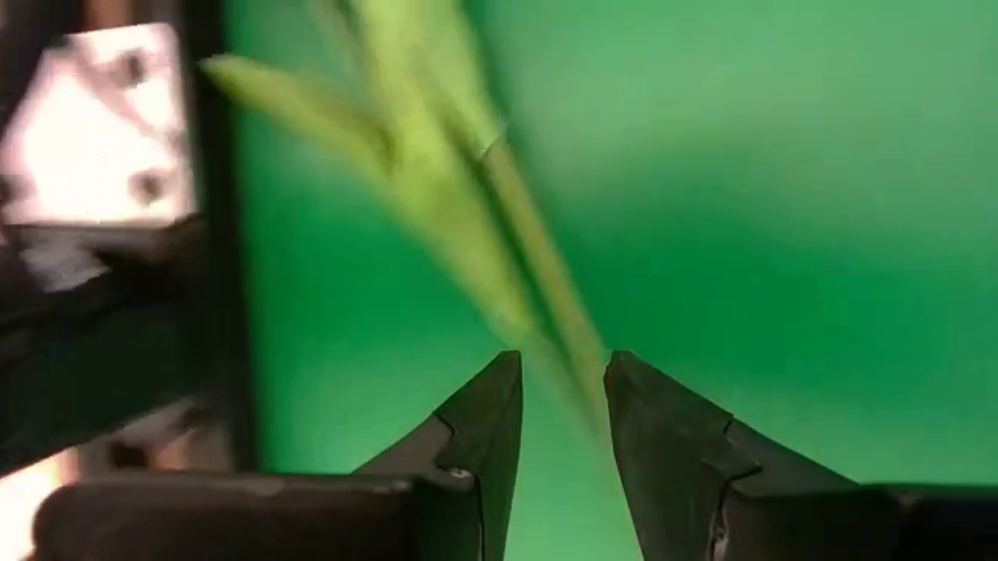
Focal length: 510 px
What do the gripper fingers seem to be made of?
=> Dark, hard plastic, apparently
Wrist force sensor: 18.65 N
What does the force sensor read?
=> 18.65 N
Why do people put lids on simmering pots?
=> A lid keeps heat and steam in, so food cooks with less energy.
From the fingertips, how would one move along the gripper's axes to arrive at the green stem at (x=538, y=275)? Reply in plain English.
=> Head 0.0cm to the left, 0.9cm up and 3.9cm forward.
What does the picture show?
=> Two dark gripper fingers point toward blurry, yellow-green, stem-like pieces on a smooth green surface, with dark and pale hardware at the left.
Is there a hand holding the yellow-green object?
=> No, there is no hand in view.
